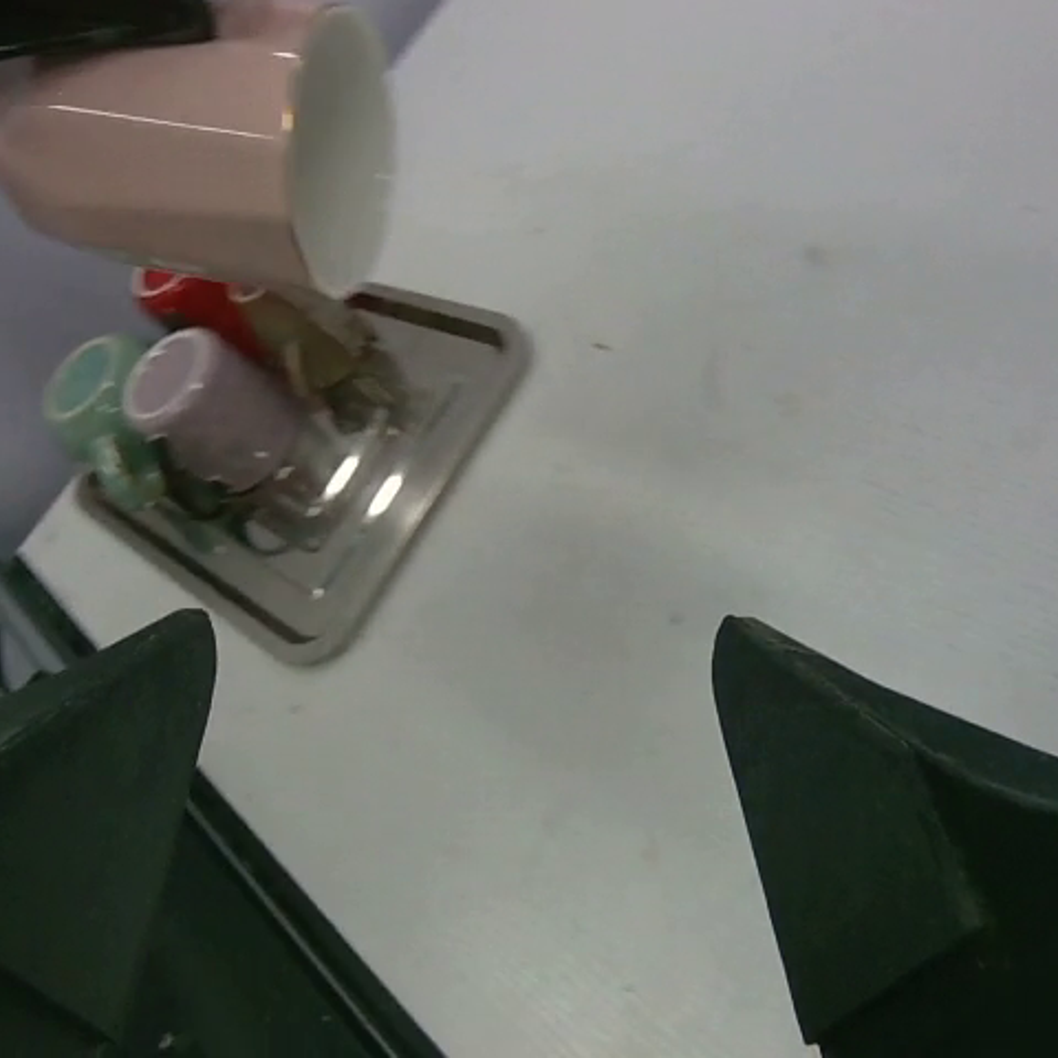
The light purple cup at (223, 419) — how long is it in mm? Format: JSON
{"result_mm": 117}
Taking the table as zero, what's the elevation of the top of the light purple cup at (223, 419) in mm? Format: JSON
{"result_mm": 88}
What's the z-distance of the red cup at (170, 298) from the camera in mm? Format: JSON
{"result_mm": 625}
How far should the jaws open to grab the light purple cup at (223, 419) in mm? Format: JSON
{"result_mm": 82}
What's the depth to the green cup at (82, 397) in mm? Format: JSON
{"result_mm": 614}
